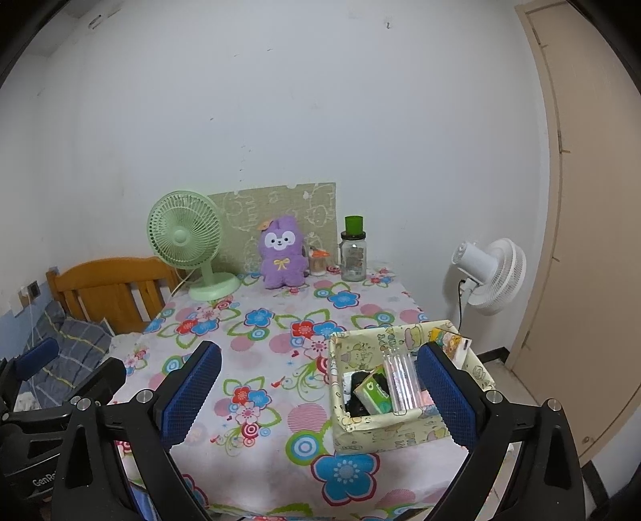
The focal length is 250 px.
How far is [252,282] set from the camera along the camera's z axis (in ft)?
2.498

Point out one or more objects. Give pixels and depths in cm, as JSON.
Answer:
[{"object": "white floor fan", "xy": [492, 276], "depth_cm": 68.1}, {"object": "yellow fabric box", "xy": [384, 429], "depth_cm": 21.4}]

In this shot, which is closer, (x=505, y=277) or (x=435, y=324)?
(x=435, y=324)

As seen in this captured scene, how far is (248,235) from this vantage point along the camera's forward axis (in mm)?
791

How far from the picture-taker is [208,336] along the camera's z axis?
1.671ft

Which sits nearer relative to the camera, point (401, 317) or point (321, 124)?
point (401, 317)

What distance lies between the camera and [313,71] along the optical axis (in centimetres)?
58.6

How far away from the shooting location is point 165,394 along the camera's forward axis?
0.068 metres

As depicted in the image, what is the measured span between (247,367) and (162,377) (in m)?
0.183

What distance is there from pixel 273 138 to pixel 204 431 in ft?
2.497

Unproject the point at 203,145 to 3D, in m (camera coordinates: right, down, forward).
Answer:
(-0.370, -0.417, 0.654)

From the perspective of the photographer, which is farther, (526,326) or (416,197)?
(526,326)

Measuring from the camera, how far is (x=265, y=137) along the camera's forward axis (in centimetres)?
66.8

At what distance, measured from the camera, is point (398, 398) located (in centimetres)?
27.1

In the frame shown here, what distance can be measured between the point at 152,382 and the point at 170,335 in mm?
160

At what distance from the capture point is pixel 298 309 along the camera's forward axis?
0.604m

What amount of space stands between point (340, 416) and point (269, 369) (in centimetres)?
22.6

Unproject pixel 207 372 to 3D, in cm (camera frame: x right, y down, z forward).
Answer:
(-4.8, 4.2, 9.4)
